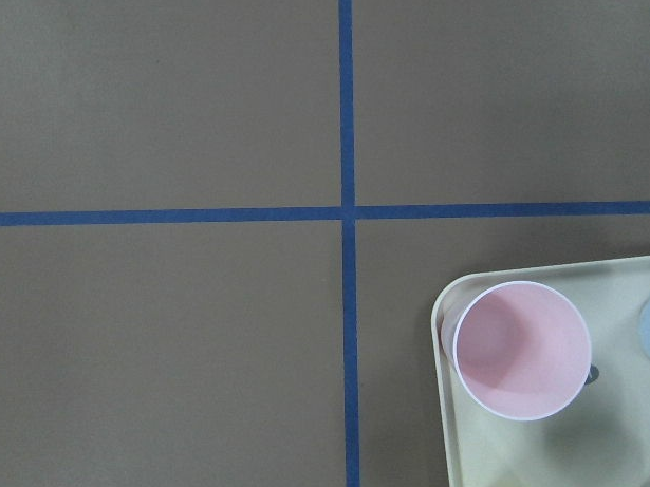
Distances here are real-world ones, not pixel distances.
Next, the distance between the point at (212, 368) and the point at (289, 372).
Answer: 5.5 cm
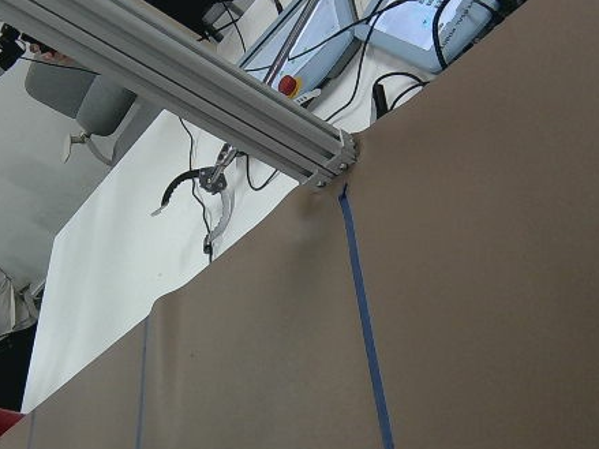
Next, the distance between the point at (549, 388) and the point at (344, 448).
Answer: 18.2 cm
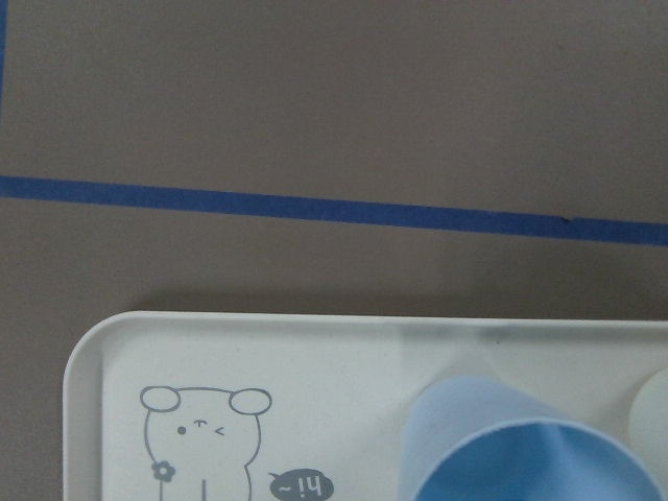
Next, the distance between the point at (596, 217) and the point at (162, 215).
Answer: 19.3 cm
